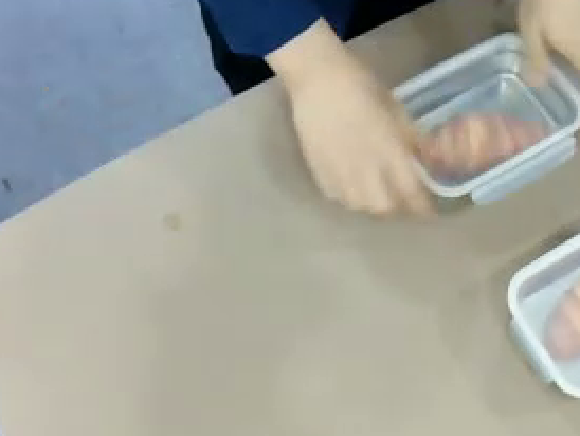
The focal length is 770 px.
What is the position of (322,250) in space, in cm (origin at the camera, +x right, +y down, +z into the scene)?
(3.2, 3.2, 76.3)

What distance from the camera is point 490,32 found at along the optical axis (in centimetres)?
84.3

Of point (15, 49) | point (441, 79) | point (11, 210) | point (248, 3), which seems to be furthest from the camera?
point (15, 49)

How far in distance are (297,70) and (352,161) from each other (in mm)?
95

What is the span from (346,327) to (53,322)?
302 mm

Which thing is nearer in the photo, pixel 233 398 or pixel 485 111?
pixel 233 398

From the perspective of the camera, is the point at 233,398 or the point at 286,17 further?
the point at 233,398

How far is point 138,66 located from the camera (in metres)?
1.98

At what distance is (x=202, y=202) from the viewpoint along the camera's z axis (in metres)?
0.80

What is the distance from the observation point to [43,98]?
6.512 ft

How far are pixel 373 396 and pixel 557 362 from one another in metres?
0.18

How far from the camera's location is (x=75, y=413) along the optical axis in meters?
0.73

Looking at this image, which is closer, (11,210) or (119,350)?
(119,350)

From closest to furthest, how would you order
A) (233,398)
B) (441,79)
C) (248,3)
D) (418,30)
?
1. (248,3)
2. (233,398)
3. (441,79)
4. (418,30)

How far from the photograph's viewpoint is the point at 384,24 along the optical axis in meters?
0.87

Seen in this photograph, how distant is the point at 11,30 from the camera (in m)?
2.09

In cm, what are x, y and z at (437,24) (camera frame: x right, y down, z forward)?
(16.7, -22.4, 85.4)

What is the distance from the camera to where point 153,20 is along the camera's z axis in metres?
2.04

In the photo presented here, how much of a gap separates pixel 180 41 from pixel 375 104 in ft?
4.67

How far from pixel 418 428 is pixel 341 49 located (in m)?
0.35

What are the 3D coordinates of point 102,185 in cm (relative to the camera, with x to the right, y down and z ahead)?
(-20.5, -3.7, 82.6)

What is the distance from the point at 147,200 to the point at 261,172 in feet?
0.41

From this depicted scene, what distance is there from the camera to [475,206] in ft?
2.50
